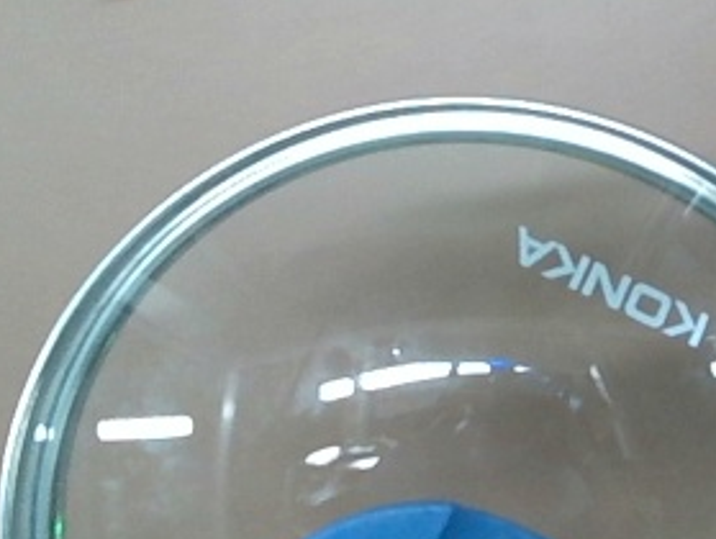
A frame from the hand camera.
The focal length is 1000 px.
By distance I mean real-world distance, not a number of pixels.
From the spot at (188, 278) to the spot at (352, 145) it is 12.9 cm.
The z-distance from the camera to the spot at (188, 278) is 29.5 cm.
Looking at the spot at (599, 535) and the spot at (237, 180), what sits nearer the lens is the spot at (237, 180).
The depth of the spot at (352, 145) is 17.7 cm.
